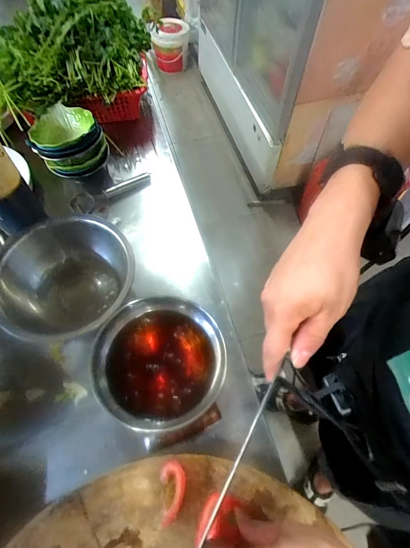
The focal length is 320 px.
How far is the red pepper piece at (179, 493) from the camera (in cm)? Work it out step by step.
Opposite edges: (171, 459), (175, 519)
Real span ~ 6.4 cm
Span in pixels = sqrt((175 - 171)**2 + (519 - 459)**2) = 60 px
Depth = focal length * real span / span in pixels = 320 * 6.4 / 60 = 34.1 cm
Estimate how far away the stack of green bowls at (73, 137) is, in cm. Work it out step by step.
Opposite edges: (47, 110), (98, 171)
Real span ~ 14.7 cm
Span in pixels = sqrt((98 - 47)**2 + (171 - 110)**2) = 80 px
Depth = focal length * real span / span in pixels = 320 * 14.7 / 80 = 58.8 cm
